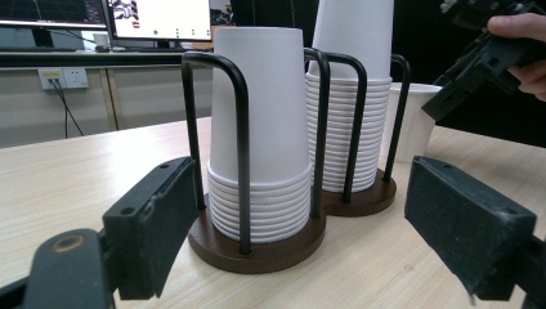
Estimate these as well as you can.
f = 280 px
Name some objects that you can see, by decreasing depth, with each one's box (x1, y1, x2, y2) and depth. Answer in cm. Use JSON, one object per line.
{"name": "computer monitor", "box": [103, 0, 211, 48], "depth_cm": 179.9}
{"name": "white power outlet", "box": [62, 68, 89, 89], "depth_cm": 132.8}
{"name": "white power outlet", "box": [39, 68, 67, 90], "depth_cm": 126.6}
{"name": "white paper cup", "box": [322, 174, 376, 193], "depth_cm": 25.1}
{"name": "white paper cup", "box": [310, 149, 375, 165], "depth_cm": 24.2}
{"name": "white paper cup", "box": [306, 102, 386, 117], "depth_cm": 24.1}
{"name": "white paper cup", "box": [306, 97, 388, 115], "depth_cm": 24.1}
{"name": "white paper cup", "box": [310, 138, 381, 156], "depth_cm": 24.0}
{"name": "white paper cup", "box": [308, 116, 384, 134], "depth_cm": 23.5}
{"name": "white paper cup", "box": [305, 72, 391, 90], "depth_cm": 23.5}
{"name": "white paper cup", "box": [308, 113, 384, 127], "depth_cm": 23.2}
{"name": "white paper cup", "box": [306, 93, 389, 106], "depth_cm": 22.8}
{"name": "white paper cup", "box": [306, 85, 390, 99], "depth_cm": 22.0}
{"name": "white paper cup", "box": [313, 0, 394, 79], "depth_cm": 20.8}
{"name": "white paper cup", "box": [210, 194, 306, 224], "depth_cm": 18.6}

